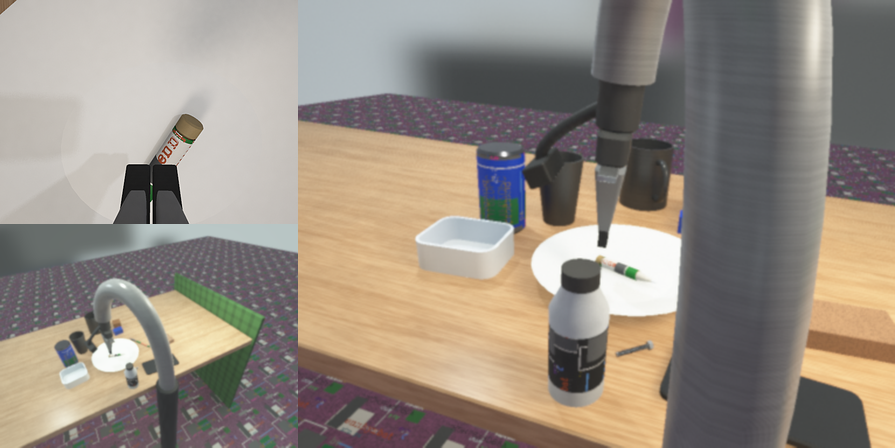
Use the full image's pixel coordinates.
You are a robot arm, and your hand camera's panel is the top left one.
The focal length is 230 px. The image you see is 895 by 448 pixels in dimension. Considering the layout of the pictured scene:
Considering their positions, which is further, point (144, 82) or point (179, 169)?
point (179, 169)

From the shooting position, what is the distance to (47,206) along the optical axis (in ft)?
0.486

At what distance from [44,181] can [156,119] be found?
8.0 centimetres

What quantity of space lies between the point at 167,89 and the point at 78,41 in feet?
0.166

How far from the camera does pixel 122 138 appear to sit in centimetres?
13.5

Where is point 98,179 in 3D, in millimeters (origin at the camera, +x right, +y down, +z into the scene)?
(-33, 44, 148)

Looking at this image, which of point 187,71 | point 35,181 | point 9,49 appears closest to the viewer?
point 9,49

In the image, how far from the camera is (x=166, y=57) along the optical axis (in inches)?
4.53

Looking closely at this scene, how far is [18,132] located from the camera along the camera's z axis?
4.83 inches

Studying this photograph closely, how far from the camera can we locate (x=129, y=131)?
0.134 m

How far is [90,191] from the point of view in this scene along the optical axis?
152mm

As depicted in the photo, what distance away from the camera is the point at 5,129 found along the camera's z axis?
11.9 cm

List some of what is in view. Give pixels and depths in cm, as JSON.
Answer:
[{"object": "plate", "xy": [131, 96], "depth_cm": 12.4}, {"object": "marker", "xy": [177, 143], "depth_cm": 12.3}]

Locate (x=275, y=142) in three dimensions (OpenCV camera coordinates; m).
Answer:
(0.077, 0.019, 0.137)

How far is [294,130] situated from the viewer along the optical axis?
0.130 metres

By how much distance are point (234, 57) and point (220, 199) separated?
0.099m

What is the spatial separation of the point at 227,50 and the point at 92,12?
2.57 inches
